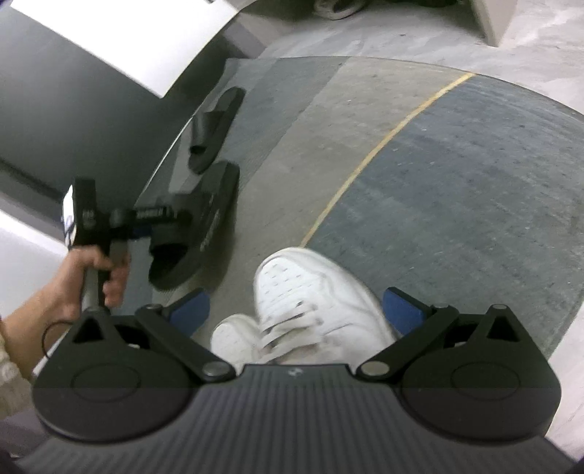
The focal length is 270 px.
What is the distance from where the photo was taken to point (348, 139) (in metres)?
0.358

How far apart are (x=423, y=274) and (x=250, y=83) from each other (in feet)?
2.311

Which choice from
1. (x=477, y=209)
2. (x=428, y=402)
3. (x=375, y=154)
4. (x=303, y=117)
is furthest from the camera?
(x=303, y=117)

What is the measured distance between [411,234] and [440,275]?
5.3 centimetres

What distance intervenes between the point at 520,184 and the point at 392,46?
13.49 inches

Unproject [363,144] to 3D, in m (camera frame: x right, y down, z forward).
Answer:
(0.089, -0.113, 0.337)

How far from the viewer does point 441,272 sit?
221mm

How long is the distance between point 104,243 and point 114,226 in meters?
0.035

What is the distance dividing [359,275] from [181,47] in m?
0.866

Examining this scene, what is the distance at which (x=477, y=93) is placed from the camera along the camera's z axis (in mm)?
247

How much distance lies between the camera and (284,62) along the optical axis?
61.8 centimetres

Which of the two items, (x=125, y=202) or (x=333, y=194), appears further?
(x=125, y=202)

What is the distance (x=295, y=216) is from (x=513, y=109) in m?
0.315

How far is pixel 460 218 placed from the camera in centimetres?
22.5

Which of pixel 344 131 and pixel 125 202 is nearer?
pixel 344 131

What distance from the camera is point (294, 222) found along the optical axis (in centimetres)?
36.6

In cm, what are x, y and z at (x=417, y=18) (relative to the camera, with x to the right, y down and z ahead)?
(23.9, -41.6, 37.0)

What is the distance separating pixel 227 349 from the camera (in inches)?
10.31

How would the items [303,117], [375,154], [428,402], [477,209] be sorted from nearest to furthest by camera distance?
[428,402], [477,209], [375,154], [303,117]

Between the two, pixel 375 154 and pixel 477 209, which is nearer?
pixel 477 209

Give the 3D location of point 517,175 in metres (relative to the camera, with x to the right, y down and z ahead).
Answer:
(0.215, -0.054, 0.195)

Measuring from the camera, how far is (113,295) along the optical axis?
315mm

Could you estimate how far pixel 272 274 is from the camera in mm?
251
